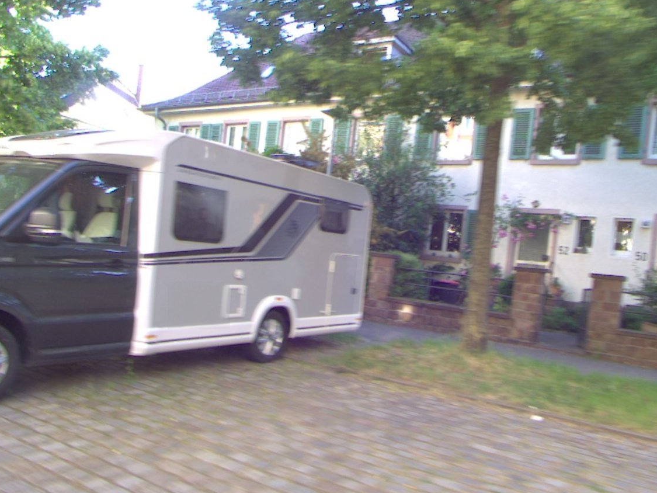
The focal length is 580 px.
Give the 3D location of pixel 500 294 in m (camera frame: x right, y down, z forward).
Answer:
(3.81, 1.03, 12.53)

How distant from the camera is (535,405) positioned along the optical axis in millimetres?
6303

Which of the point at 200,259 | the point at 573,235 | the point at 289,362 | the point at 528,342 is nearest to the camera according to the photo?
the point at 200,259

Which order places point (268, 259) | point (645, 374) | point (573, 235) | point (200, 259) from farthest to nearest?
point (573, 235) → point (645, 374) → point (268, 259) → point (200, 259)

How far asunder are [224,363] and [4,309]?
10.5 ft

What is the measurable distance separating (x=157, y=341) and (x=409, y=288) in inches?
311

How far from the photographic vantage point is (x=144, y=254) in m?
6.03

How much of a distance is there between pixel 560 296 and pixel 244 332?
9776 millimetres

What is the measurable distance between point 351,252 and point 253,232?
2.29 meters

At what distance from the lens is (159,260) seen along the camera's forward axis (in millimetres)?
6043

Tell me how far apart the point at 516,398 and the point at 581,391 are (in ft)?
4.12

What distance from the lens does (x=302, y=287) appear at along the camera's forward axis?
8.14m

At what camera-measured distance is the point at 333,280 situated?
8.76m

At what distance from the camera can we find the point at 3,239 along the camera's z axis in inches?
194

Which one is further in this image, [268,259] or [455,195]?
[455,195]

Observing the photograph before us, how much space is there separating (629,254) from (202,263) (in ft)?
38.1

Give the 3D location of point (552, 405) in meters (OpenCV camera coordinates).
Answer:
(2.58, 1.75, 6.44)

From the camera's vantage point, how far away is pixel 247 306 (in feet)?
23.8

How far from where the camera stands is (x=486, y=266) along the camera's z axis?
8.30 metres

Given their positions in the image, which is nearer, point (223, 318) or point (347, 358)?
point (223, 318)

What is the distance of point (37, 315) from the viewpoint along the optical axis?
5.17 m

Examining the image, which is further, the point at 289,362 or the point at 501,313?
the point at 501,313

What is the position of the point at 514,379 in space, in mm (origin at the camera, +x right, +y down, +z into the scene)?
(2510, 1719, 7583)
